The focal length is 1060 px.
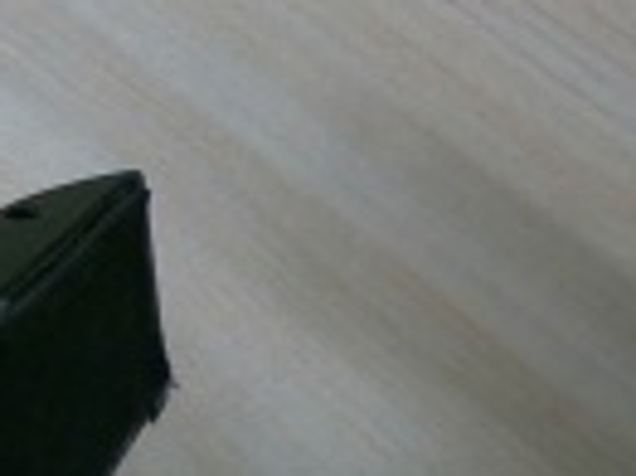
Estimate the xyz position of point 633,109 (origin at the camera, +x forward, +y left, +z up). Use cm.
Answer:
(13.2, -4.1, 1.7)

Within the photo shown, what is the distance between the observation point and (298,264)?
0.144m

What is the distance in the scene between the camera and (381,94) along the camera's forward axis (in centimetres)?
14.1

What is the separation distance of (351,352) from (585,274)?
32 mm

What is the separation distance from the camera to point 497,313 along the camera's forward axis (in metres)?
0.138

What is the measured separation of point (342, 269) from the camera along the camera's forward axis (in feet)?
0.469

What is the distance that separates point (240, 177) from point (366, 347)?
0.093ft

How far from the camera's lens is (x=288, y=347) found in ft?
0.476

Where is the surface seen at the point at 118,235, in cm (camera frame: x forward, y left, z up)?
(9.1, 1.6, 0.0)

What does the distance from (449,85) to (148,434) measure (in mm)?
61

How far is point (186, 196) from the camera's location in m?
0.148

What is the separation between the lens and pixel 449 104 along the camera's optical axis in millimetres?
138

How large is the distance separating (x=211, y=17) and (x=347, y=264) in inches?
1.50

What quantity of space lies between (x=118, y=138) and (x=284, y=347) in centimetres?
3.6

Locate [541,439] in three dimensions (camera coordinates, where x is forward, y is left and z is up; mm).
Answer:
(137, -29, -26)

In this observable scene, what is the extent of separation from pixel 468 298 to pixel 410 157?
2.0 centimetres

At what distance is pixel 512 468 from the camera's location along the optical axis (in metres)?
0.138

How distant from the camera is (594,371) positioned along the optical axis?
13.5cm
